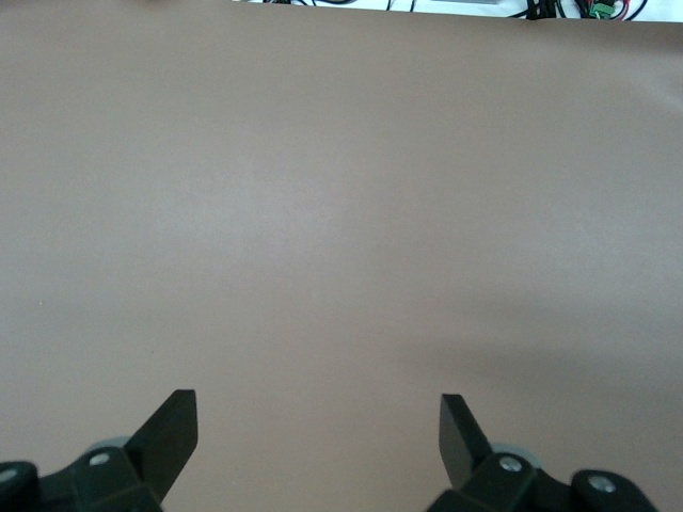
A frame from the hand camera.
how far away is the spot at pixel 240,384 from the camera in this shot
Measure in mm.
616
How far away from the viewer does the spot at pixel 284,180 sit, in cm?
60.6
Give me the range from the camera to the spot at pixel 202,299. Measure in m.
0.621
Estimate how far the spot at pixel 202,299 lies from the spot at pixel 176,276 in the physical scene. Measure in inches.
2.1
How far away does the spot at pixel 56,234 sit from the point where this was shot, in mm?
641
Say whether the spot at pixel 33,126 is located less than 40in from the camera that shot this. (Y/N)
Y
